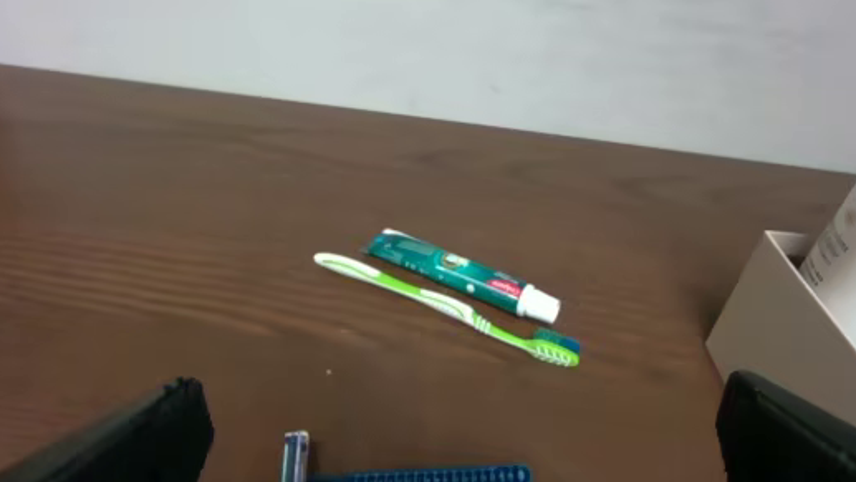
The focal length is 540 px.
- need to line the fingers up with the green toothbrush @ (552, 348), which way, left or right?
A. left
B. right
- B
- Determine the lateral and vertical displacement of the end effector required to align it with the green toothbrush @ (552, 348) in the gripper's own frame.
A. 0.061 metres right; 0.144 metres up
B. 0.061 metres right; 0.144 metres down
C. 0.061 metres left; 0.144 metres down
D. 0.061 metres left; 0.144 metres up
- B
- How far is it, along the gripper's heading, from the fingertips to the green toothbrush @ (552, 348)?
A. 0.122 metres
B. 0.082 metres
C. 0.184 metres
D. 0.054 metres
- C
